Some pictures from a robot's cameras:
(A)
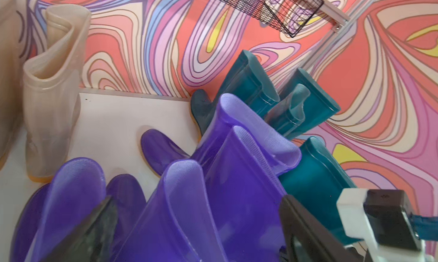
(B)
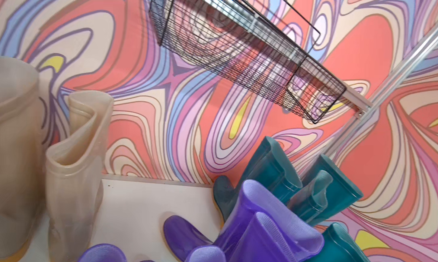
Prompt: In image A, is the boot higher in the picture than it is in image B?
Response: yes

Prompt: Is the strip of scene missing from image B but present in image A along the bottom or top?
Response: bottom

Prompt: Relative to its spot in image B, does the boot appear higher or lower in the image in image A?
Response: higher

